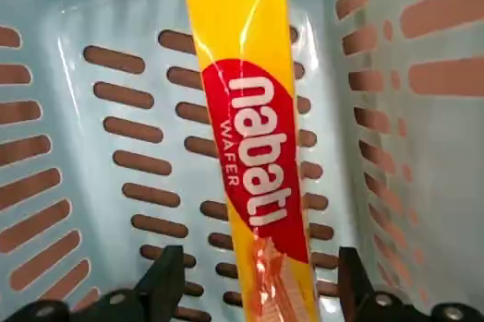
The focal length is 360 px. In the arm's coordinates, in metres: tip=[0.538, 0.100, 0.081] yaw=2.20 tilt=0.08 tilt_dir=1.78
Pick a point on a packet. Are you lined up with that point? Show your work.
Packet: pixel (239, 17)
Where the gripper would land: (262, 259)
Error right in the image ≈ -0.008 m
Error up in the image ≈ 0.098 m
Image right, in the arm's axes = (cos(yaw), sin(yaw)) = (cos(2.20), sin(2.20)) = (-0.589, 0.808)
Image up, in the arm's axes = (-sin(yaw), cos(yaw)) = (-0.808, -0.589)
Move = error right × image right + error up × image up = -0.008 × (-0.589, 0.808) + 0.098 × (-0.808, -0.589) = (-0.074, -0.064) m
New position = tip + move = (0.538, 0.100) + (-0.074, -0.064) = (0.464, 0.036) m
Length of the move = √((-0.074)² + (-0.064)²) = 0.098 m
Lined up (within 0.02 m)? 0.098 ≥ 0.02, so no
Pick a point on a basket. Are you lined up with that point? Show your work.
Basket: pixel (432, 23)
Where the gripper would land: (262, 259)
Error right in the image ≈ 0.051 m
Error up in the image ≈ 0.093 m
Image right, in the arm's axes = (cos(yaw), sin(yaw)) = (cos(2.20), sin(2.20)) = (-0.589, 0.808)
Image up, in the arm's axes = (-sin(yaw), cos(yaw)) = (-0.808, -0.589)
Move = error right × image right + error up × image up = 0.051 × (-0.589, 0.808) + 0.093 × (-0.808, -0.589) = (-0.105, -0.014) m
New position = tip + move = (0.538, 0.100) + (-0.105, -0.014) = (0.433, 0.086) m
Length of the move = √((-0.105)² + (-0.014)²) = 0.106 m
Lined up (within 0.02 m)? 0.106 ≥ 0.02, so no
